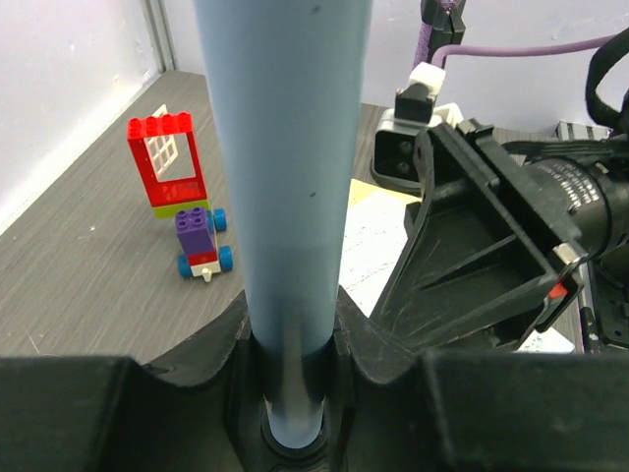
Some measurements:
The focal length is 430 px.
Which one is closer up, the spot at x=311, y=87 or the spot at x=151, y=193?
The spot at x=311, y=87.
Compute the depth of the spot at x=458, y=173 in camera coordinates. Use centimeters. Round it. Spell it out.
Twenty-one centimetres.
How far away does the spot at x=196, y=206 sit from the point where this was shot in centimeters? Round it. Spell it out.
Forty-nine centimetres.
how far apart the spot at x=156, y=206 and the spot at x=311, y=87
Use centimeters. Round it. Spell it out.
Forty-six centimetres.
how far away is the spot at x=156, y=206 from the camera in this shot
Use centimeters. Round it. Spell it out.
Forty-eight centimetres.
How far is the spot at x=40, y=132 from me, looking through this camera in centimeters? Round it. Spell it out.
Fifty-eight centimetres.
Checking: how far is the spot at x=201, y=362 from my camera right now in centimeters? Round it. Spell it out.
Eight centimetres.
